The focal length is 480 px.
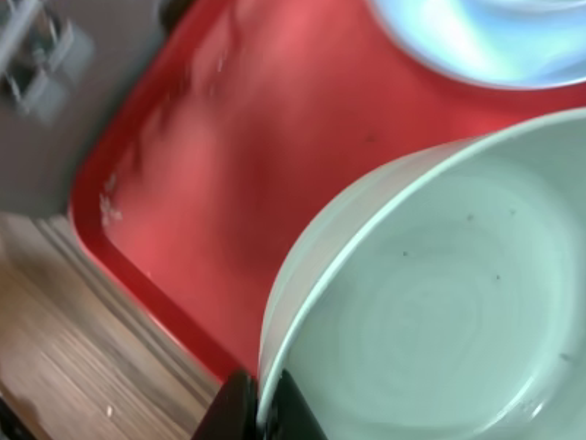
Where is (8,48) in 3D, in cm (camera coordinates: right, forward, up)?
(-15.2, 24.0, 9.1)

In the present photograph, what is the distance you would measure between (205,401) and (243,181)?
0.470 feet

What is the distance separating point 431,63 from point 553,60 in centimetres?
6.2

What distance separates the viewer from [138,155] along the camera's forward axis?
0.325m

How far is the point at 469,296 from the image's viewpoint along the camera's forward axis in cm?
14.0

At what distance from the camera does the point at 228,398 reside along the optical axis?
7.7 cm

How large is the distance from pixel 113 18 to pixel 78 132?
79 millimetres

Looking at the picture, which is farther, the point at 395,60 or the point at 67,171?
the point at 67,171

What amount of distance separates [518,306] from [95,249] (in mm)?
262

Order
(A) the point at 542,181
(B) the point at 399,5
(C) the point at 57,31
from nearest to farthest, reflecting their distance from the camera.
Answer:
(A) the point at 542,181 < (C) the point at 57,31 < (B) the point at 399,5

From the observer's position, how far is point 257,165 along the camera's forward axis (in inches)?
11.99

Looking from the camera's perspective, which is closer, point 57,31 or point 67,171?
point 57,31

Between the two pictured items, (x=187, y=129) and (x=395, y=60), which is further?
(x=187, y=129)

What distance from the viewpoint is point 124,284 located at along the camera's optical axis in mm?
301

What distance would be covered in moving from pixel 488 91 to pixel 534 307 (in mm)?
174

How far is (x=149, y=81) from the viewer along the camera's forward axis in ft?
1.043

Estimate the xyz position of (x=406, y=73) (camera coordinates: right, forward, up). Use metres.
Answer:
(0.068, 0.290, 0.088)

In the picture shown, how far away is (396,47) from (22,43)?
0.215m

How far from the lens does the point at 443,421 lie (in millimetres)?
147

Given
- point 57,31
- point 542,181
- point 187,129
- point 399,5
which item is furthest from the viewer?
point 187,129

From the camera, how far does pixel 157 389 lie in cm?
31.0

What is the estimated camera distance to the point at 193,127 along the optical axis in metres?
0.318

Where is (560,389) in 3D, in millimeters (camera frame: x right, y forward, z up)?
(78, 144, -50)
